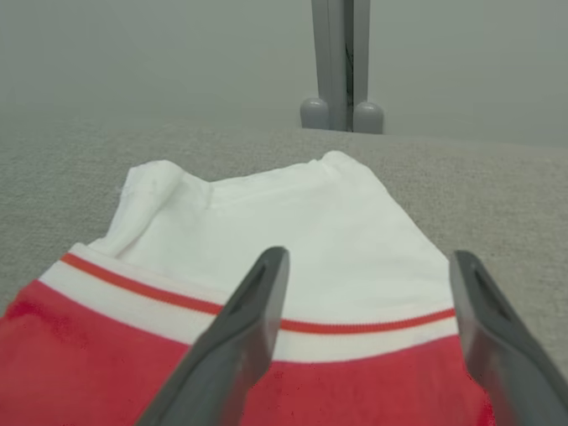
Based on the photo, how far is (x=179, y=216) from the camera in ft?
0.64

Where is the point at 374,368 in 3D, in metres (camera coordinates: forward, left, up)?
(0.122, -0.027, -0.048)

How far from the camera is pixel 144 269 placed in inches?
6.72

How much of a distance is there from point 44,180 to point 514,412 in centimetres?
23.6

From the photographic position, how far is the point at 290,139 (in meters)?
0.26

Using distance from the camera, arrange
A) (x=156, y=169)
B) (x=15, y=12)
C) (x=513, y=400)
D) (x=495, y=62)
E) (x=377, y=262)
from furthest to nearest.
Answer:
(x=15, y=12), (x=495, y=62), (x=156, y=169), (x=377, y=262), (x=513, y=400)

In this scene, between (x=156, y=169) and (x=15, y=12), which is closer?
(x=156, y=169)

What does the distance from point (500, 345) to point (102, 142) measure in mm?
251

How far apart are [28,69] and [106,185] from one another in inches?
21.27

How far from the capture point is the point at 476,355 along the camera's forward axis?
0.08m

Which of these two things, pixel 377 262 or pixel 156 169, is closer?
pixel 377 262

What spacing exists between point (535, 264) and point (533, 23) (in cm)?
38.6

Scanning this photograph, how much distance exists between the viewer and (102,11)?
22.13 inches

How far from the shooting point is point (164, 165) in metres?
0.20

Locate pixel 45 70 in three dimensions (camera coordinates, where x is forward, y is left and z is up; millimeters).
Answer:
(648, 321, 195)

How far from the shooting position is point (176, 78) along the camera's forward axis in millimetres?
593

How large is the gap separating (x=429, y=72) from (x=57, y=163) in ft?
1.33

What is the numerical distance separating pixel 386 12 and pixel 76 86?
0.44 m

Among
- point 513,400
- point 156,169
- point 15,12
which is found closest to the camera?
point 513,400

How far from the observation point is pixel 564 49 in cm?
41.4

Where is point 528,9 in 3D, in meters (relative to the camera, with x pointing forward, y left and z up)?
(0.406, -0.259, 0.221)

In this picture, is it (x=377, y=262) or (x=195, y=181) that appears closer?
(x=377, y=262)

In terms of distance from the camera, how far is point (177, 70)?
0.58 meters
